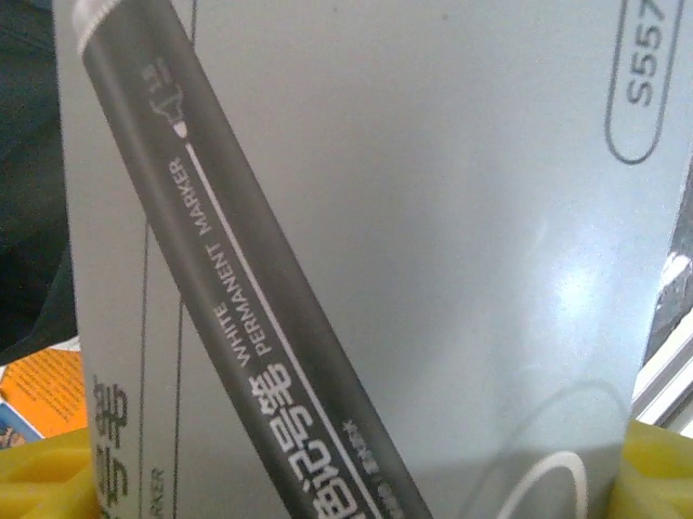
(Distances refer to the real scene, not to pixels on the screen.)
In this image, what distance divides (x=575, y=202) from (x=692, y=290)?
0.261m

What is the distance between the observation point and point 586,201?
49 millimetres

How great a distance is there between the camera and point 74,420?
0.299 m

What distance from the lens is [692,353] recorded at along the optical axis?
9.45 inches

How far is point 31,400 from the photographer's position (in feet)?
0.997

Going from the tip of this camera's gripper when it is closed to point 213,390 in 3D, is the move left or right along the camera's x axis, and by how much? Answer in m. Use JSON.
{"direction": "left", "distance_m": 0.017}

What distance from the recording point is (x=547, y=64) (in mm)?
45

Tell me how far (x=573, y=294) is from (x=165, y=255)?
0.050 metres

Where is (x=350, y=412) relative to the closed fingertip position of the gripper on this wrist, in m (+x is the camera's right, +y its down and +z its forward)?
(0.000, -0.017, -0.043)

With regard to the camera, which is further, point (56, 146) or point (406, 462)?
point (56, 146)

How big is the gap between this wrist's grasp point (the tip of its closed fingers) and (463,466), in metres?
0.045

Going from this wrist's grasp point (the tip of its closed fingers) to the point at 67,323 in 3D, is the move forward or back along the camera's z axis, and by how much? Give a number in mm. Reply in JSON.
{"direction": "forward", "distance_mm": 128}

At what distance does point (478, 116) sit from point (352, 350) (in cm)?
2.9

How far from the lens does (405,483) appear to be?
0.051 metres

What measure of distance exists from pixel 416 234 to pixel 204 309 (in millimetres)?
27

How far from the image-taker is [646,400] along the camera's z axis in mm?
243

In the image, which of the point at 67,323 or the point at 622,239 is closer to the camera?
the point at 622,239

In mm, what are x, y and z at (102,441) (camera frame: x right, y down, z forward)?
(-37, 28, 65)

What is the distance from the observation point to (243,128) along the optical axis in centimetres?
4.8

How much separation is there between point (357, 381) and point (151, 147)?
1.45 inches

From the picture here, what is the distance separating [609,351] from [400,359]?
29 millimetres

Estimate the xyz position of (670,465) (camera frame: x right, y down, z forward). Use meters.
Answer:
(0.049, 0.030, 0.063)

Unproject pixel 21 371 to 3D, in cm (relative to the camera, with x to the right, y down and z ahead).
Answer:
(-23.1, 8.0, 30.5)

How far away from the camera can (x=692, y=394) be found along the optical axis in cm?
23.8

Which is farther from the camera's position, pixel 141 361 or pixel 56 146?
pixel 56 146
